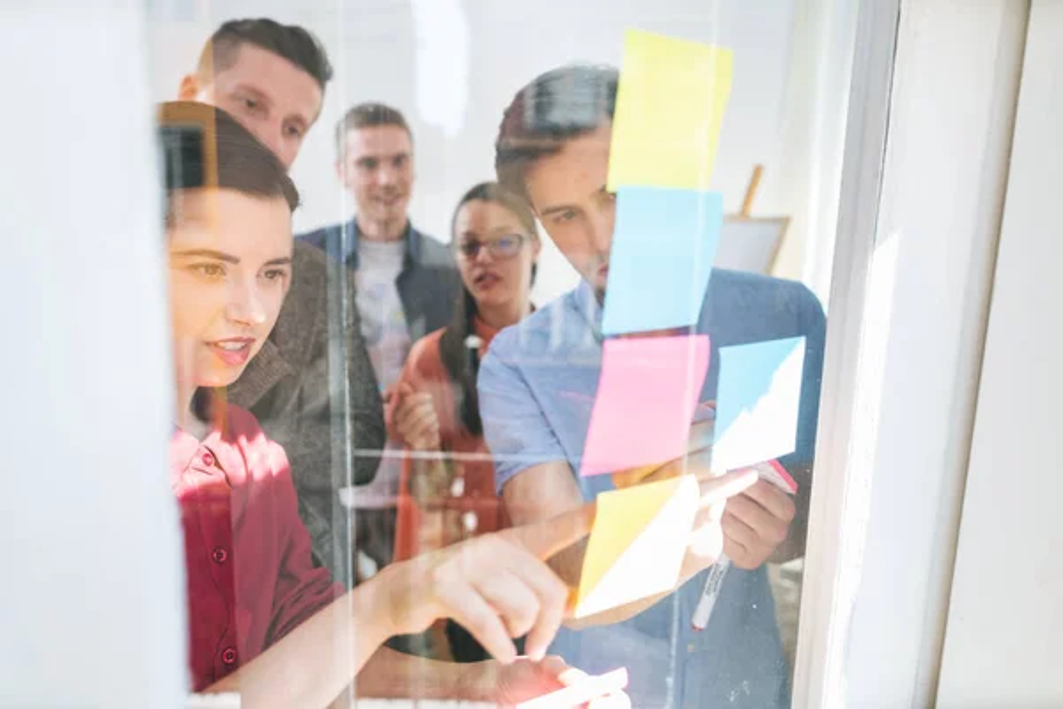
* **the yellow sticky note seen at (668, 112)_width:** 7 cm
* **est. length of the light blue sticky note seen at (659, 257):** 8 cm
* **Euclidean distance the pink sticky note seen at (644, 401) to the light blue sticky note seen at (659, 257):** 8 cm
